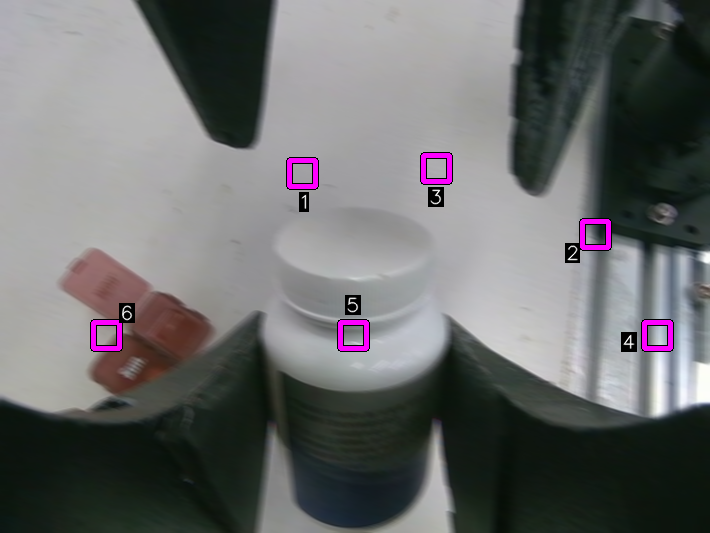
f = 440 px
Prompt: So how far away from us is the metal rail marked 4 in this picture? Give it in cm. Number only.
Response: 25.9

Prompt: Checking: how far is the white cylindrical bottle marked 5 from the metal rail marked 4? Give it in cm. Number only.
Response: 24.4

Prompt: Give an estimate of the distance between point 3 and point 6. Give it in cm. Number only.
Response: 23.5

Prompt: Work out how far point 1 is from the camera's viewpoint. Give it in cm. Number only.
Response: 30.1

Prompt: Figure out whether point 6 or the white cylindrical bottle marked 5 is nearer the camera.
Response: white cylindrical bottle marked 5

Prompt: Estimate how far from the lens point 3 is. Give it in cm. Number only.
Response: 30.2

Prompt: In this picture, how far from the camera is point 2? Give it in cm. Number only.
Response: 28.5

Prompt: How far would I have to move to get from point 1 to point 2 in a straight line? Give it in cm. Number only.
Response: 19.9

